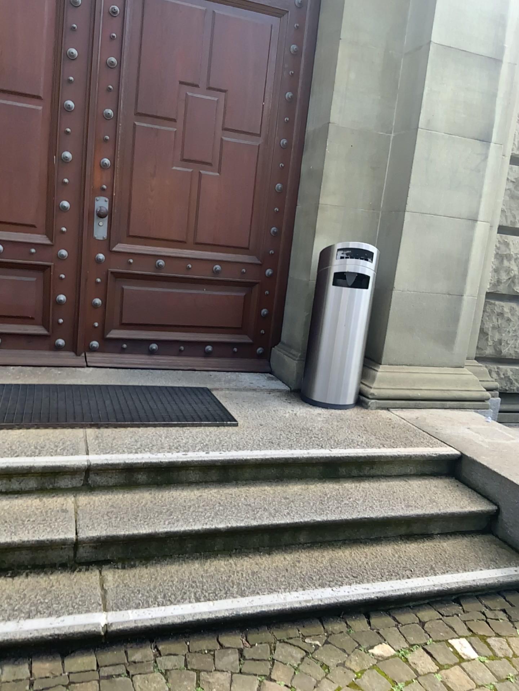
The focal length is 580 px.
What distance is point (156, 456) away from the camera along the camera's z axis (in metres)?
2.64

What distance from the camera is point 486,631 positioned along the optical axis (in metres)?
2.24

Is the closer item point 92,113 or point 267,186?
point 92,113

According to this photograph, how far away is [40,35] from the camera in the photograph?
11.5 feet

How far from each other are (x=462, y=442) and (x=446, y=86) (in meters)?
2.23

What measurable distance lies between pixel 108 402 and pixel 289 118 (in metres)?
2.38

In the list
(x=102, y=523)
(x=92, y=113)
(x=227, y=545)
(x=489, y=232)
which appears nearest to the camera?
(x=102, y=523)

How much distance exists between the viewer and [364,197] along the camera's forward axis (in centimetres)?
393

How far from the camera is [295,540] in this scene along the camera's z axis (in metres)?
2.55

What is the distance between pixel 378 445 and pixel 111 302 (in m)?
2.04

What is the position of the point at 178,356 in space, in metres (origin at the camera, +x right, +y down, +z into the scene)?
(-0.58, 0.13, 4.14)

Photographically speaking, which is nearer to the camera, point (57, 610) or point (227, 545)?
point (57, 610)

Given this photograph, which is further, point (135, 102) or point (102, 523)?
point (135, 102)

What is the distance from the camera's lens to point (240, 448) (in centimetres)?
279

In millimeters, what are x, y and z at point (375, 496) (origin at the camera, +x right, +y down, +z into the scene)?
(567, 769, 2791)

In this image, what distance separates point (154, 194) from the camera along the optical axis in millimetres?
3920

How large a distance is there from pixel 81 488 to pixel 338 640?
1.20 metres

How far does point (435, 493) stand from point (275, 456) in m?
0.84

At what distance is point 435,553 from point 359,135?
2.65 m

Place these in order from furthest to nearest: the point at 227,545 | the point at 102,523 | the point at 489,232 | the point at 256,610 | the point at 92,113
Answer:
the point at 489,232, the point at 92,113, the point at 227,545, the point at 102,523, the point at 256,610

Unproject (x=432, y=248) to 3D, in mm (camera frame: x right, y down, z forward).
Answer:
(1167, -602, 3873)

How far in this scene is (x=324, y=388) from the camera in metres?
3.65

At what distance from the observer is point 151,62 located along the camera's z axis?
375 centimetres
